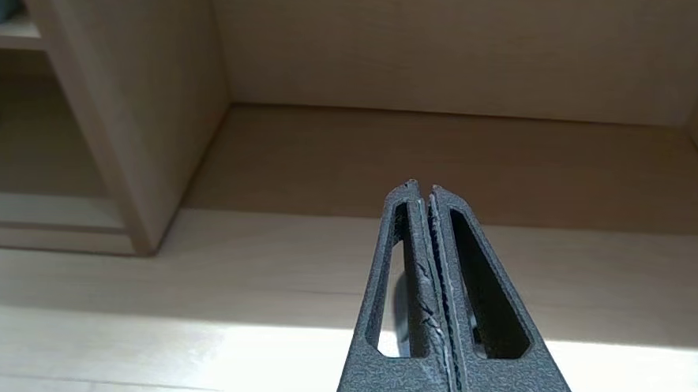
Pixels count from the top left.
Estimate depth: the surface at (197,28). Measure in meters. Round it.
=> Approximately 1.10m.
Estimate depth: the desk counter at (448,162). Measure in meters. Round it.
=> Approximately 1.15m.
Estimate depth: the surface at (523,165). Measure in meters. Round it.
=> Approximately 1.14m.
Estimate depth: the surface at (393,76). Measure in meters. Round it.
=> Approximately 1.24m.
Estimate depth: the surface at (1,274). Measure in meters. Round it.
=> Approximately 0.95m.
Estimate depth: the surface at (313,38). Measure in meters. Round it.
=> Approximately 1.21m.
